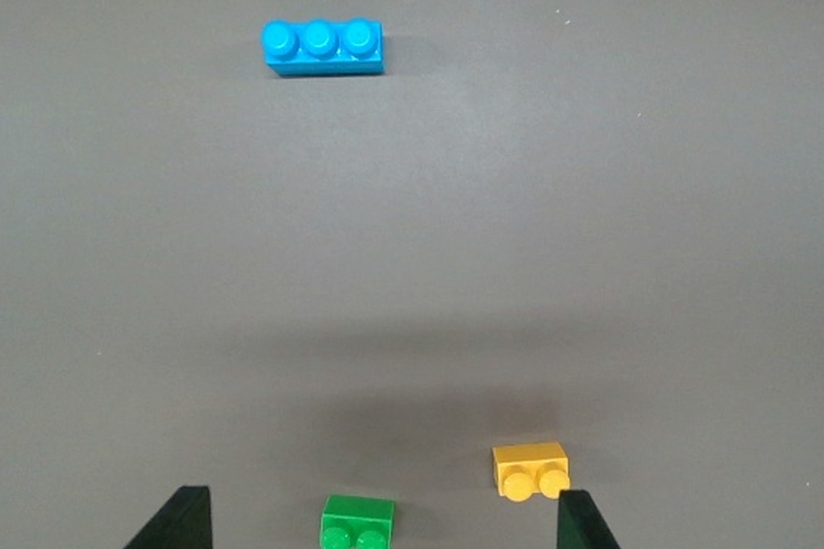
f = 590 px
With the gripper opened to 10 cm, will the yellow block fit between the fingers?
yes

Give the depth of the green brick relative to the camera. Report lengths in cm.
51.7 cm

